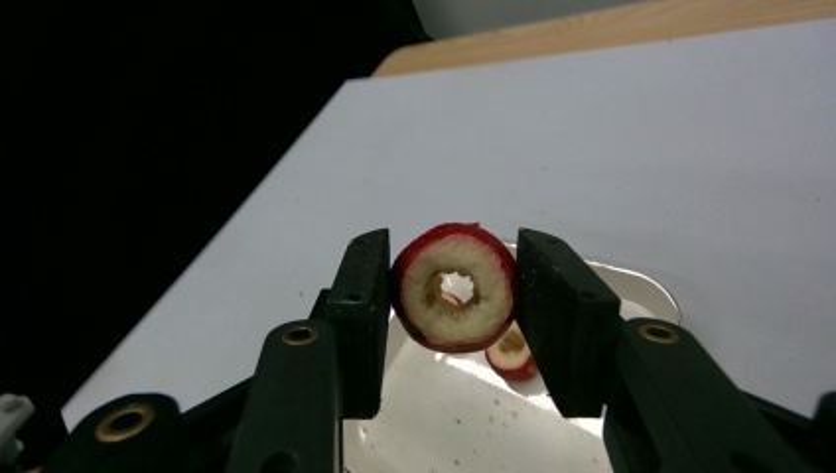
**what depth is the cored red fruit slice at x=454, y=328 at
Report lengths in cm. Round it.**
9

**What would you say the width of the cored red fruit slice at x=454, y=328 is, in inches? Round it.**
1

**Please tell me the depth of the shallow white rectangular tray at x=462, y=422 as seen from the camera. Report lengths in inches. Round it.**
9

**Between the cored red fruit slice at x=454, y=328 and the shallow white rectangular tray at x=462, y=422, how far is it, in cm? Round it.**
15

